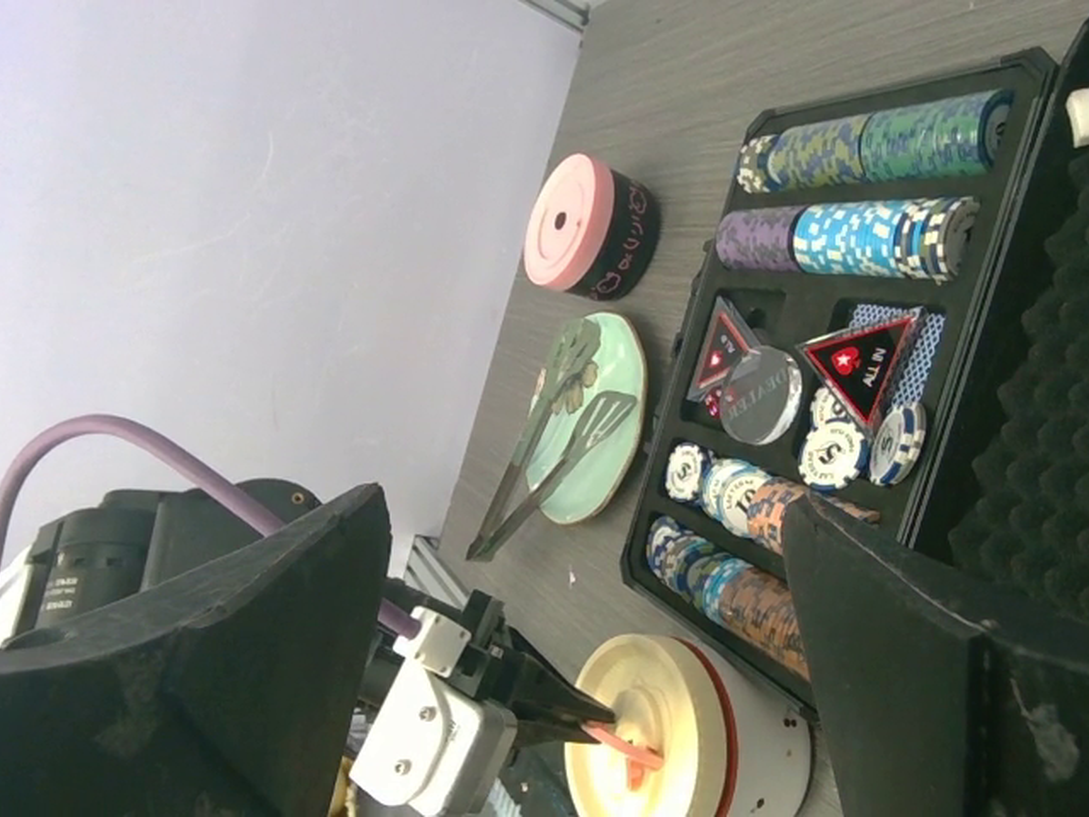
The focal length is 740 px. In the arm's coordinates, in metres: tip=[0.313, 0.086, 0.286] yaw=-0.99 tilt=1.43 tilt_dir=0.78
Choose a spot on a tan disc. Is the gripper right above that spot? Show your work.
Tan disc: pixel (645, 676)
Going straight down, the gripper lands at: (1079, 621)
Gap right in the picture ≈ -0.218 m
Gap up in the picture ≈ 0.001 m
Picture right, in the arm's axes = (cos(yaw), sin(yaw)) = (cos(-0.99), sin(-0.99)) = (0.549, -0.836)
Picture up, in the arm's axes = (-sin(yaw), cos(yaw)) = (0.836, 0.549)
Move = gap right × picture right + gap up × picture up = -0.218 × (0.549, -0.836) + 0.001 × (0.836, 0.549) = (-0.119, 0.183) m
Target = tip + move = (0.313, 0.086) + (-0.119, 0.183) = (0.194, 0.269) m
Length of the move = √((-0.119)² + 0.183²) = 0.218 m
Lined up (within 0.02 m)? 0.218 ≥ 0.02, so no
